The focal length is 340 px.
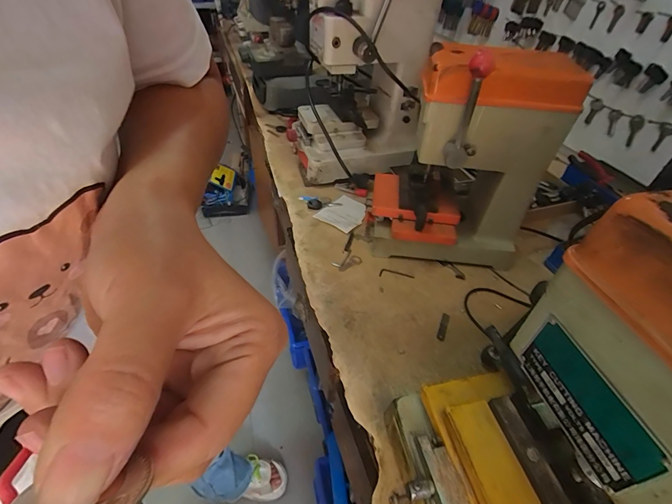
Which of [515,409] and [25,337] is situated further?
[515,409]

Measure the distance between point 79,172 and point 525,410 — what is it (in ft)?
1.18

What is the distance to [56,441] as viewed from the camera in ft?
0.25

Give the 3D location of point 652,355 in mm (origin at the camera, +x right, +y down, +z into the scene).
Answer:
(144, 47, 156)

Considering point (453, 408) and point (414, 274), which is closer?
point (453, 408)

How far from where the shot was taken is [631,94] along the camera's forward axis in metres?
0.69

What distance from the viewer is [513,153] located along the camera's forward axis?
18.77 inches

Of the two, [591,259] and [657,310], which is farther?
[591,259]

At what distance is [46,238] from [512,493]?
13.66 inches

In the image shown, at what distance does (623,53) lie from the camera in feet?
2.27

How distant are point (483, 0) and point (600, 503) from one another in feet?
3.90

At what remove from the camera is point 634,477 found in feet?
0.58

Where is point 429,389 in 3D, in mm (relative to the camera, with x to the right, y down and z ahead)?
(94, 140, 347)

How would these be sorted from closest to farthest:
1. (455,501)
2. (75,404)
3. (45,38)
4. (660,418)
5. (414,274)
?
1. (75,404)
2. (45,38)
3. (660,418)
4. (455,501)
5. (414,274)

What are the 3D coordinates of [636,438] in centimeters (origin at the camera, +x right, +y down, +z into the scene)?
(15.3, 9.6, 17.5)

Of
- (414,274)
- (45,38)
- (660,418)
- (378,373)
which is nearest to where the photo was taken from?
(45,38)

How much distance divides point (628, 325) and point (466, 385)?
21.8 cm

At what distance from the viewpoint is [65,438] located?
0.08 metres

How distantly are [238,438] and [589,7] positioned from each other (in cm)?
141.5

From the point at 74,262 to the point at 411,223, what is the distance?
0.46m

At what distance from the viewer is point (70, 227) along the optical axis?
151 millimetres

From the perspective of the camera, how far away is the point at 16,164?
0.13 m

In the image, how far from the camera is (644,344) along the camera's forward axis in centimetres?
15.9
